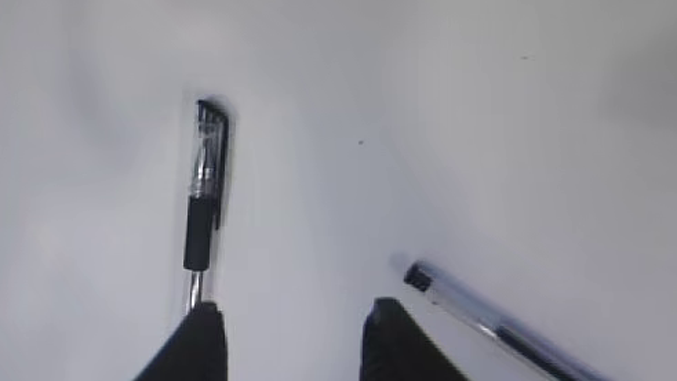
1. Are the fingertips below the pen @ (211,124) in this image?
Yes.
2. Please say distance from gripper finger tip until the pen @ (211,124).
My estimate: 6.0 in.
